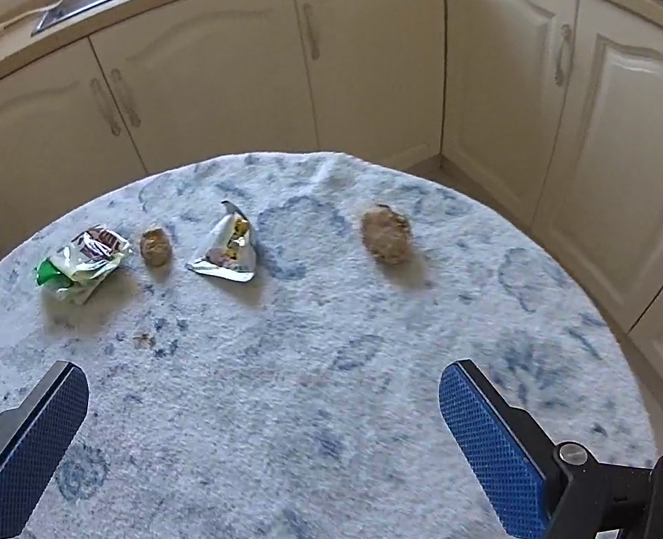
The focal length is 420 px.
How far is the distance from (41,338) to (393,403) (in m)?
0.242

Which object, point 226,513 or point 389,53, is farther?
point 389,53

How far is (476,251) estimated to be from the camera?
272 millimetres

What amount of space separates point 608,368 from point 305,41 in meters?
0.833

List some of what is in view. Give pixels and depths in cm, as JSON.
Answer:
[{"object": "silver-yellow packet", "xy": [229, 247], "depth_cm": 28.7}, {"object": "green-white crumpled wrapper", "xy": [81, 265], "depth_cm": 26.8}, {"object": "blue-white cloth", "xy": [270, 444], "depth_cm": 20.5}]

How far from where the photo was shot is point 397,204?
306mm

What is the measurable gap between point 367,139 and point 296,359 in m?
0.946

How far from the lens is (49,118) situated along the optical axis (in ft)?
2.113

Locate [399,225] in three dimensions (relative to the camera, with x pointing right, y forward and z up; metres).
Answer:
(0.044, 0.268, 0.028)

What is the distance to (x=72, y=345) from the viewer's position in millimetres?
248

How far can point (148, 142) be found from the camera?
79.3 cm

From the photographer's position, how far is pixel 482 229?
0.283 m

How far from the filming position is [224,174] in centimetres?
34.6

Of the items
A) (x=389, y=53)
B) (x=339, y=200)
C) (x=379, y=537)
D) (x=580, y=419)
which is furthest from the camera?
(x=389, y=53)

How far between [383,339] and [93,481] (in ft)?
0.605

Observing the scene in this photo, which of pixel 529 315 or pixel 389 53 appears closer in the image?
pixel 529 315

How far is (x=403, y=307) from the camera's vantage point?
0.825 ft

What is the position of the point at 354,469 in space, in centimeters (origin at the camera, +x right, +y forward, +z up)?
(1.4, 19.5, -9.9)
